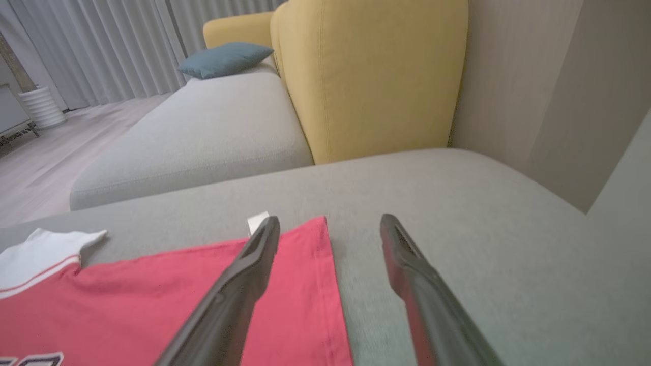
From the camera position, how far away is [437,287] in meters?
0.074

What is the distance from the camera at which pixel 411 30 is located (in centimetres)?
41.6

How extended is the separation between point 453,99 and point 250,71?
1336 millimetres

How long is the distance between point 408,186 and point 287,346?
24.4 cm

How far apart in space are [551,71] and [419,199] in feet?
0.924

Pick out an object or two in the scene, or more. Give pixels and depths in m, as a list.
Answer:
- yellow backrest [371,77]: 0.446 m

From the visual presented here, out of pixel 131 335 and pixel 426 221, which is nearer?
pixel 131 335

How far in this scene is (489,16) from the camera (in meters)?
0.422

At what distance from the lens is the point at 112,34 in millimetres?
2726

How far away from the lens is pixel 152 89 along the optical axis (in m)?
3.115

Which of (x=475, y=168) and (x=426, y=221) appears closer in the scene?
(x=426, y=221)

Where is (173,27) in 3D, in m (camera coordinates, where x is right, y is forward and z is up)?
(-1.761, 2.814, 2.039)

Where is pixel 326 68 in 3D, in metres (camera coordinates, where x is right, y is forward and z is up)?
(0.001, 0.440, 0.237)

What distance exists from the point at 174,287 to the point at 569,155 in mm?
611

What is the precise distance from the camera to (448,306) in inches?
2.68

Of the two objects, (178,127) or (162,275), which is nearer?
(162,275)

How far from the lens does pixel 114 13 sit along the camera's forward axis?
262.6 centimetres

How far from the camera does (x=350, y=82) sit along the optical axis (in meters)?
0.448
